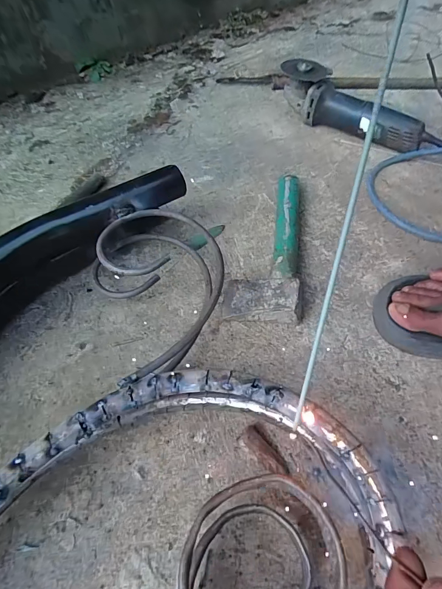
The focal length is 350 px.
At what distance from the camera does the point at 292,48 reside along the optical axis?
0.94 metres

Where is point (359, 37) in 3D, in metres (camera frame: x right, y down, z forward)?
(0.400, -0.742, 0.997)

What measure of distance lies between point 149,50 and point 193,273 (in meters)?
0.74

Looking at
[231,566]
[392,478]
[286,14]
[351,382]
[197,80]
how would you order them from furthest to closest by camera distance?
1. [286,14]
2. [197,80]
3. [351,382]
4. [392,478]
5. [231,566]

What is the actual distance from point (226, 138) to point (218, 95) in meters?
0.18

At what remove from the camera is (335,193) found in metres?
0.57

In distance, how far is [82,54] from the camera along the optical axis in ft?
2.59

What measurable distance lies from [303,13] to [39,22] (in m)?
0.81

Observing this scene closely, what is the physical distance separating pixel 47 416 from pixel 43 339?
0.313 ft

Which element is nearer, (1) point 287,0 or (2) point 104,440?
(2) point 104,440

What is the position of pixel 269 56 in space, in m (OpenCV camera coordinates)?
(0.128, -0.632, 0.916)

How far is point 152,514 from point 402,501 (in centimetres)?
22.3

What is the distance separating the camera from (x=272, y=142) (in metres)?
0.66

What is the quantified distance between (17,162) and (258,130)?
45.7 cm

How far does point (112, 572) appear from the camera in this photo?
0.28 meters

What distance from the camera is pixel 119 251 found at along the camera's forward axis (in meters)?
0.49

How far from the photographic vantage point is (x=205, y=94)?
770 mm

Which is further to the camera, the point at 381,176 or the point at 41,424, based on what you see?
the point at 381,176

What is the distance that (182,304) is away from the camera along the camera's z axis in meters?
0.44

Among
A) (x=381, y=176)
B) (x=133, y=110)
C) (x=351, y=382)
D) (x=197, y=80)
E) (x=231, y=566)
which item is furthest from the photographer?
(x=197, y=80)

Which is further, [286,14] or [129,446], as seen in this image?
[286,14]

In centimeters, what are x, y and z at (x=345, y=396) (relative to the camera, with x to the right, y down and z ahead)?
(13.2, 10.8, 36.6)

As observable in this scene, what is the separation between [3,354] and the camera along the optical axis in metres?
0.40
